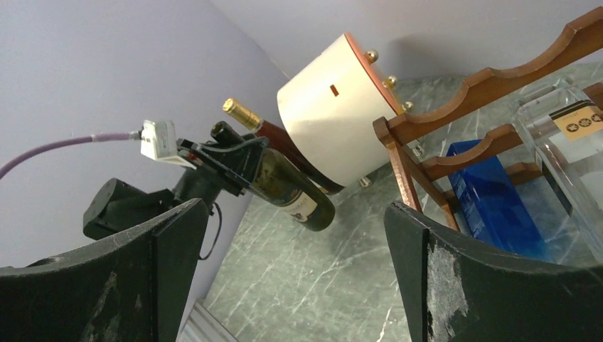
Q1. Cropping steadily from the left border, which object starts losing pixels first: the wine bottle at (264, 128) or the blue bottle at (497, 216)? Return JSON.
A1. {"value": "the wine bottle"}

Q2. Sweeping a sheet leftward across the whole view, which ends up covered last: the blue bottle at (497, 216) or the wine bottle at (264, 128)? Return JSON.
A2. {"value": "the wine bottle"}

